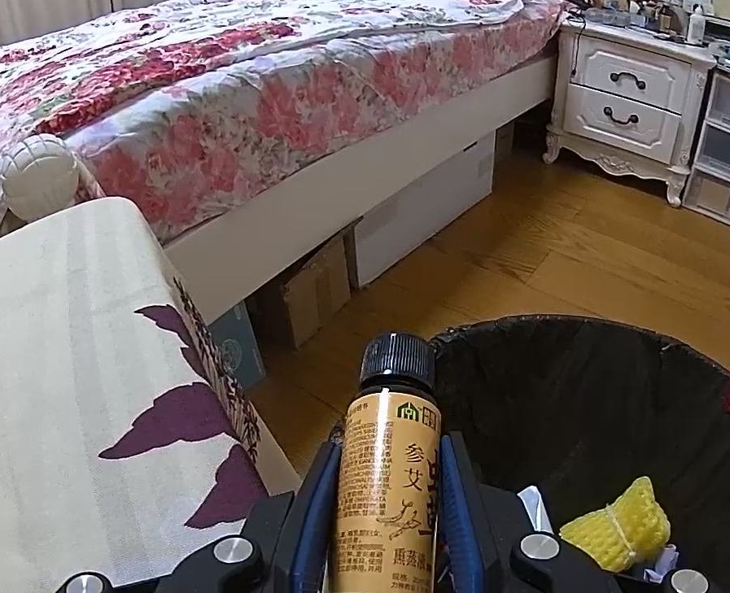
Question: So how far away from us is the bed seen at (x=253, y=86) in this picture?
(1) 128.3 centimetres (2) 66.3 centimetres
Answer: (2)

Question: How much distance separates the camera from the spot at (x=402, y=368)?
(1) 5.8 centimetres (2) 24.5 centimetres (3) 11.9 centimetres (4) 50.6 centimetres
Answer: (3)

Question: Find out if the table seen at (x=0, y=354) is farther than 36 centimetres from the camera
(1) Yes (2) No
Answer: (2)

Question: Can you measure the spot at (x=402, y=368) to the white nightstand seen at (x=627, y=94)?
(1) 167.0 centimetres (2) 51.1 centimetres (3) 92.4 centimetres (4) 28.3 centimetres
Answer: (1)

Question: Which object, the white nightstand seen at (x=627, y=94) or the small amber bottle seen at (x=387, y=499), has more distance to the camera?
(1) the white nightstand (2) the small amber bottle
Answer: (1)

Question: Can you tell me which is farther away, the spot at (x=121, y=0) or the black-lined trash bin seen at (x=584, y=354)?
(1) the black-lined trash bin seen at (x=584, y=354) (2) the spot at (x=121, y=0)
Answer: (2)

